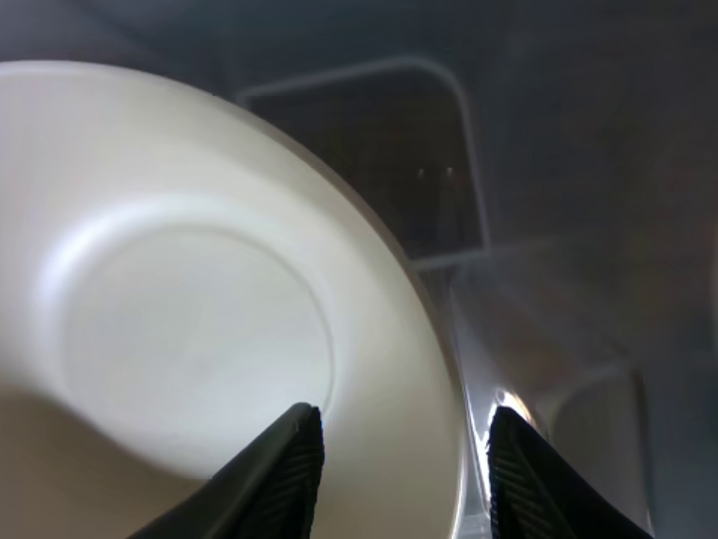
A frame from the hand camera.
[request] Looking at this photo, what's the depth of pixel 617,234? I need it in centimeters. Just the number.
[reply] 16.5
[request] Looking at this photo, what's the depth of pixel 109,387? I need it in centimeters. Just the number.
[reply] 16.9
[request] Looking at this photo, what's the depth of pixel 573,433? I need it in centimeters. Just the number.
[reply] 17.8
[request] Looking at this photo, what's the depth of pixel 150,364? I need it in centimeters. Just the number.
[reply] 16.9
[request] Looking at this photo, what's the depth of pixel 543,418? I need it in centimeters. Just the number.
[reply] 17.8
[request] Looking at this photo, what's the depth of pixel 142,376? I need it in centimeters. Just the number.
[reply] 16.9
